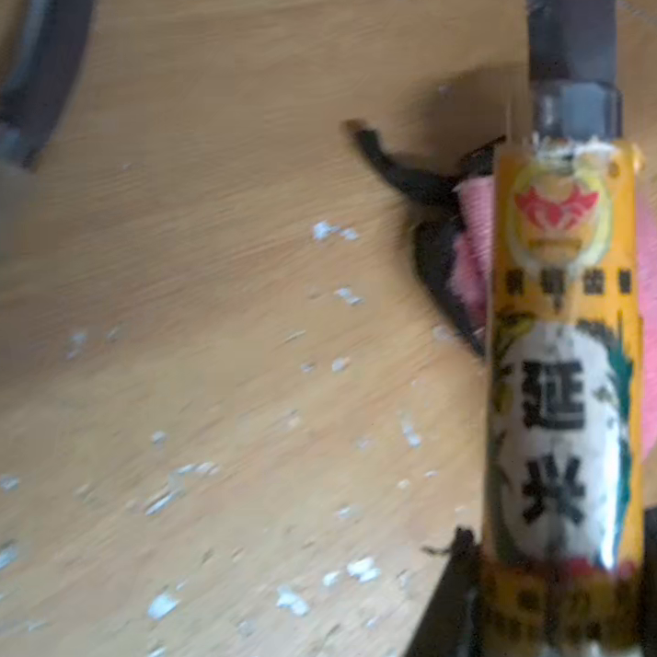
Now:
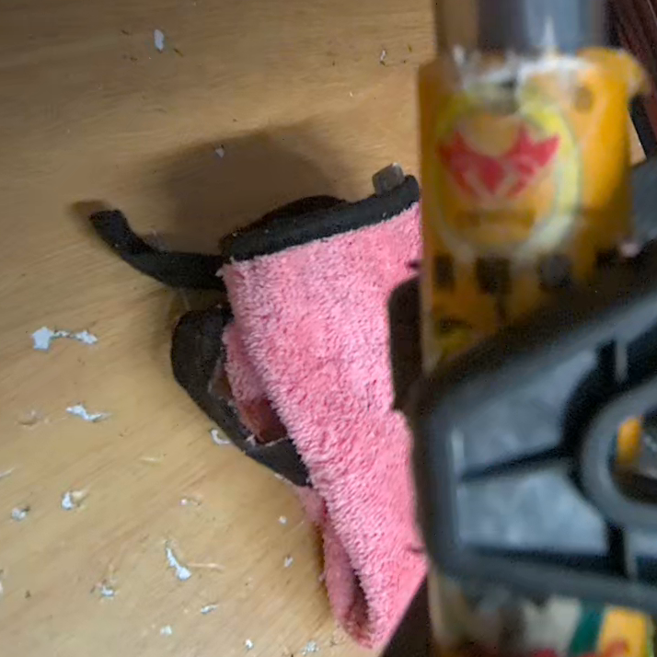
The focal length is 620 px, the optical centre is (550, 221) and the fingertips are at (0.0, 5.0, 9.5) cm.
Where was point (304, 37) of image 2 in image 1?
out of view
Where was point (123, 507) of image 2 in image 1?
[374, 377]
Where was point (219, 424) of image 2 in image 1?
[448, 319]
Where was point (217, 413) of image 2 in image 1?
[452, 308]
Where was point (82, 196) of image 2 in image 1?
[350, 115]
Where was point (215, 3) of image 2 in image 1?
out of view
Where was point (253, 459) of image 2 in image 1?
[464, 356]
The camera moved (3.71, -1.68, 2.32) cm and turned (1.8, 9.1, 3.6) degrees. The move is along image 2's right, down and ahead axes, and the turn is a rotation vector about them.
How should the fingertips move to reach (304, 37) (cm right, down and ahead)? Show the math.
Same point in image 1: out of view, so can't triangulate
Estimated depth ≈ 29.5 cm
Right of the camera ≈ -11.8 cm
Down from the camera ≈ -8.3 cm
From the fingertips = (right, down, depth) − fingertips = (-11.8, -8.3, 29.5) − (0.0, 5.0, 9.5) = (-11.8, -13.3, 20.0) cm
Is that point where the fingertips would close? no
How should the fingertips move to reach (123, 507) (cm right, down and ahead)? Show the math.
Same point in image 1: (374, 377)
Lens distortion: small
Without the rotation = (374, 377) rotated by (-1.8, -9.1, -3.6) degrees = (271, 423)
Disparity in x = 271 − 123 = 148 px
Pixels from centre = 271 − 550 = -279 px
Depth = (focal length × move right − pixels from centre × move ahead) ÷ disparity = (620 × 3.71 − (-279) × 2.32) ÷ 148 = (2300.2 − (-647.28)) ÷ 148 = 2947.48 ÷ 148 = 19.9 cm
Right of the camera ≈ -13.8 cm
Down from the camera ≈ 8.6 cm
From the fingertips = (right, down, depth) − fingertips = (-13.8, 8.6, 19.9) − (0.0, 5.0, 9.5) = (-13.8, 3.6, 10.4) cm
Is that point where the fingertips would close? no
